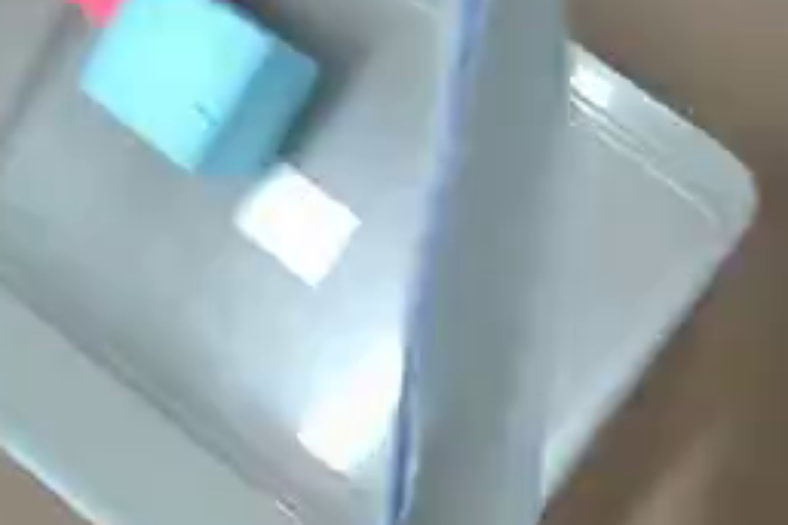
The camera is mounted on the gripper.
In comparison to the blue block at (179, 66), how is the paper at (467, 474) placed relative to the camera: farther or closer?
Closer
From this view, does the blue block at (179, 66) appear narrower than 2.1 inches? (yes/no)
No
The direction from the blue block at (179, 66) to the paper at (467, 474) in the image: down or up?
Down
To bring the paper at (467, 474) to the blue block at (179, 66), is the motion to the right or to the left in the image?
Left
